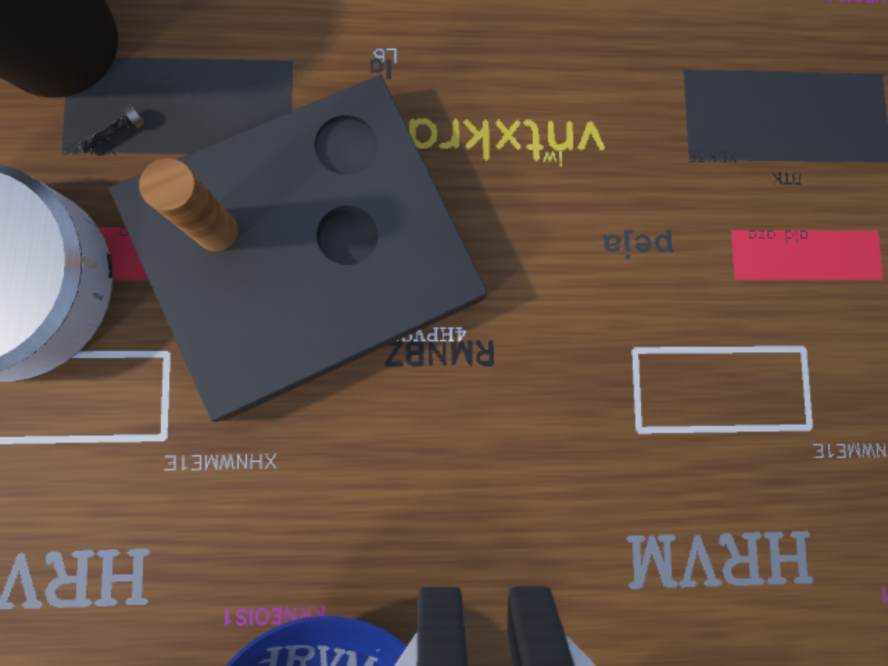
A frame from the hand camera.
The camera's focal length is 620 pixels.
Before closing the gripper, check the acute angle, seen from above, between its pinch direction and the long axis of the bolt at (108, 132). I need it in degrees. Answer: 36
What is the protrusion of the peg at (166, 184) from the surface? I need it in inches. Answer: 2
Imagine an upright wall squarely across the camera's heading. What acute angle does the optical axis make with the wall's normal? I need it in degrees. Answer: 82
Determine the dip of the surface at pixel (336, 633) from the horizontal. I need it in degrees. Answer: 50
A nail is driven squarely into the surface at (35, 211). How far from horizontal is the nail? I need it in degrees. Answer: 90
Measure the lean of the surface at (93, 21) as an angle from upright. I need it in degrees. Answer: 9
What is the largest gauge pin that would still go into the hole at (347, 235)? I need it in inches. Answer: 1
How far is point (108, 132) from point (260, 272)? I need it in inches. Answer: 4
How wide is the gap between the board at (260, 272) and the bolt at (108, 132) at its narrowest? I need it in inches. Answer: 1
